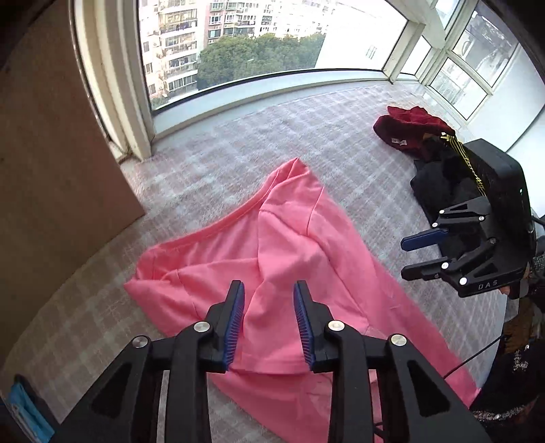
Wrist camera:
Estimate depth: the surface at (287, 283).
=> 178 mm
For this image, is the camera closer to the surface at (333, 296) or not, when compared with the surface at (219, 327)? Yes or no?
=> no
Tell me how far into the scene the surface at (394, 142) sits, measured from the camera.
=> 321 mm
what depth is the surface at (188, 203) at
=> 209 mm
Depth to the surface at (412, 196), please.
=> 284 mm
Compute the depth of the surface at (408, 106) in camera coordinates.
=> 468 mm
